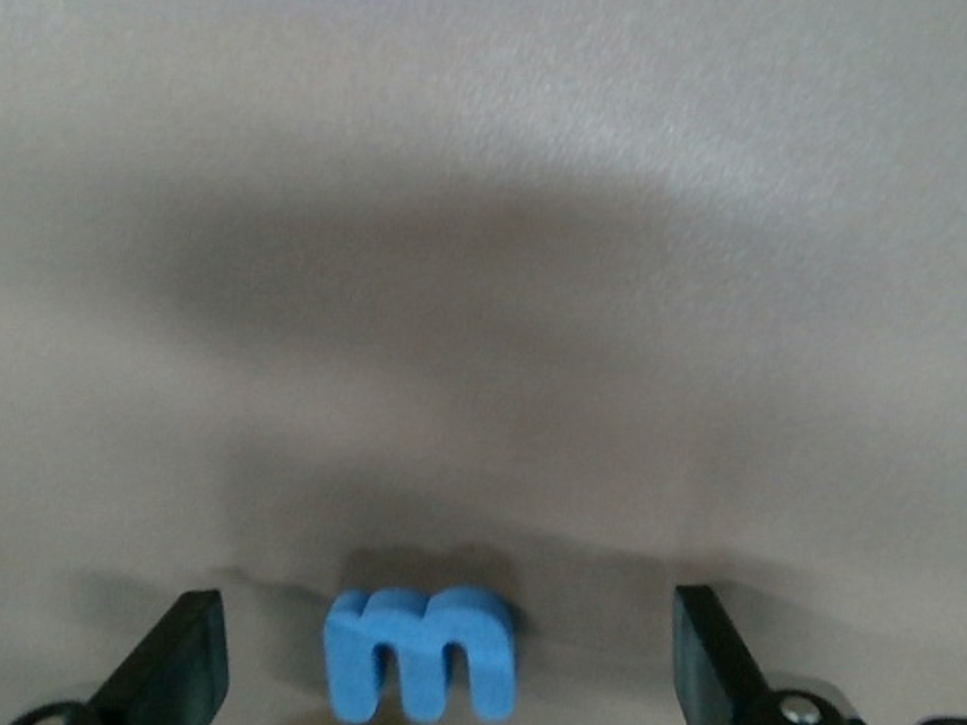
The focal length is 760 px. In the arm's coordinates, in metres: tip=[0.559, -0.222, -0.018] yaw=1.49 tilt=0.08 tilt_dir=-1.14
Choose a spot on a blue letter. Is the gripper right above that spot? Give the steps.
Blue letter: pixel (421, 649)
Spot straight below the gripper: (451, 600)
Offset right in the image: about -0.004 m
Offset up in the image: about 0.000 m
Image right, in the arm's axes = (cos(yaw), sin(yaw)) = (cos(1.49), sin(1.49)) = (0.081, 0.997)
Image up, in the arm's axes = (-sin(yaw), cos(yaw)) = (-0.997, 0.081)
Move = offset right * image right + offset up * image up = -0.004 * (0.081, 0.997) + 0.000 * (-0.997, 0.081) = (0.000, -0.004) m
Target = tip + move = (0.559, -0.222) + (0.000, -0.004) = (0.559, -0.226) m
Length of the move = sqrt(0.000^2 + (-0.004)^2) = 0.004 m
Lined up (within 0.02 m)? 0.004 < 0.02, so yes
